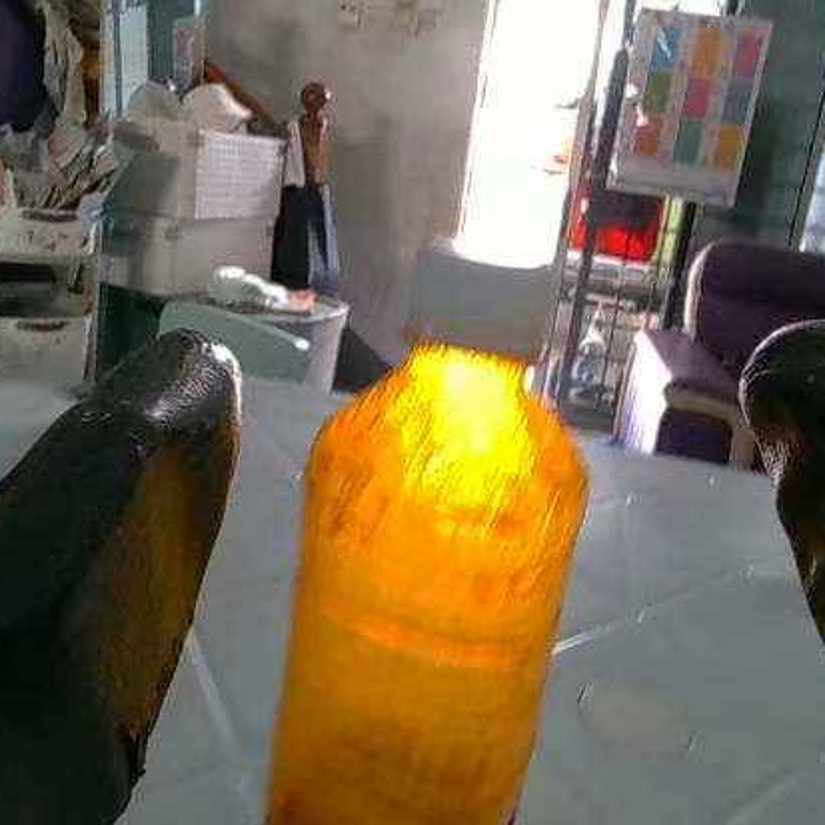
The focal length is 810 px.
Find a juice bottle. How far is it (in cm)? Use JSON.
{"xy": [436, 588], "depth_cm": 12.6}
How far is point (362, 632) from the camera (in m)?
0.13
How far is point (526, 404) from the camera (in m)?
0.14
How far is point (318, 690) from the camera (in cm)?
13.9
